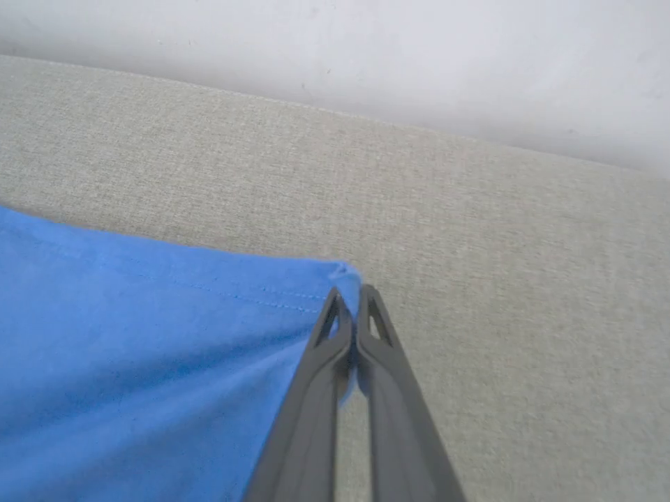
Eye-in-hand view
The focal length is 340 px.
Prompt: quick q: the surface at <333, 20> under 230 millimeters from the cam? True or false?
Response: false

Prompt: The surface at <492, 171> is how far from the camera? Report lengths in millimetres. No need to be exact. Just the number.
Response: 220

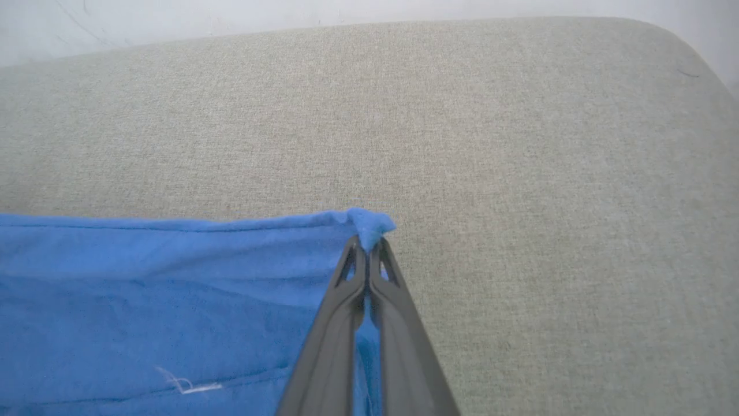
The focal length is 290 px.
Prompt: quick q: the surface at <93, 117> under 500 millimeters from the cam? True or false?
Response: true

Prompt: The surface at <194, 341> is how far from the camera? Report lengths in millimetres. No need to be exact. Just the number.
Response: 160

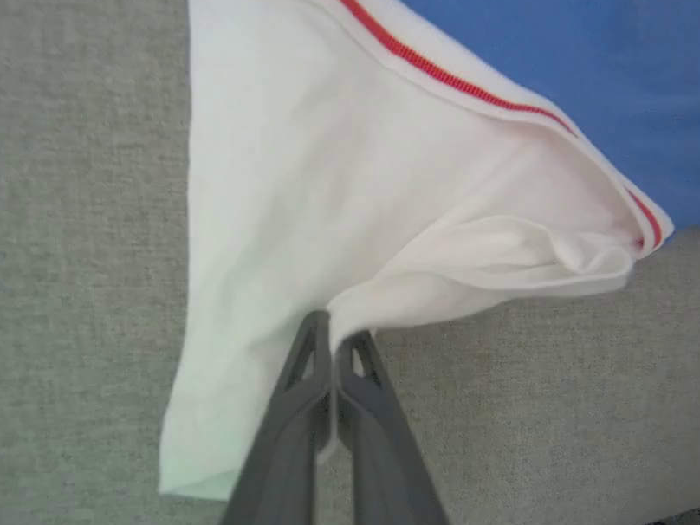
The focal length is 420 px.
Prompt: quick q: the surface at <312, 120> under 200 millimeters from the cam? True or false?
Response: true

Prompt: The surface at <334, 72> is how far from the camera? Report lengths in millimetres. No need to be exact. Just the number.
Response: 122

